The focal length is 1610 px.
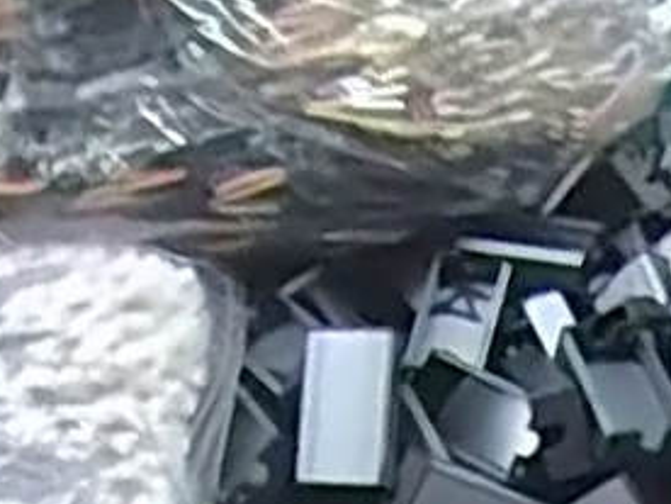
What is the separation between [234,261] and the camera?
1.881 ft

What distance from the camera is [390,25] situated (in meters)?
0.569

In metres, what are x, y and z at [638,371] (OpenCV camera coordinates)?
(0.099, 0.039, 0.528)

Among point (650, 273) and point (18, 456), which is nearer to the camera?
point (18, 456)

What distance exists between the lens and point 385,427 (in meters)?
0.505

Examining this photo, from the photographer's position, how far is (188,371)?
529 mm

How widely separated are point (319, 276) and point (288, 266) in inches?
0.66

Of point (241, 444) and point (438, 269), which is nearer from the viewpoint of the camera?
point (241, 444)

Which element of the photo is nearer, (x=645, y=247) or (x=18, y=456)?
(x=18, y=456)

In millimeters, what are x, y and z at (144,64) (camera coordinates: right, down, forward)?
(-66, -65, 561)

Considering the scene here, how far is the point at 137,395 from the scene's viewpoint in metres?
0.520

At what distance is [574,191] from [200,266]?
0.186 metres

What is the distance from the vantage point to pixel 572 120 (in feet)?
1.928

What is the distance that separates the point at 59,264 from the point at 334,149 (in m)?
0.102

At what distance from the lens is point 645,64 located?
1.966 feet

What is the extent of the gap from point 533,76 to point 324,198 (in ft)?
0.292

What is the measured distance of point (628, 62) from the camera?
597 mm

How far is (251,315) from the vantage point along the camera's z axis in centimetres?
56.4

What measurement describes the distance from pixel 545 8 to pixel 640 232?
0.091 metres

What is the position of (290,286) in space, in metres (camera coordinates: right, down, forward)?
(-0.016, 0.012, 0.578)

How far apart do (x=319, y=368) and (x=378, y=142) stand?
0.289ft
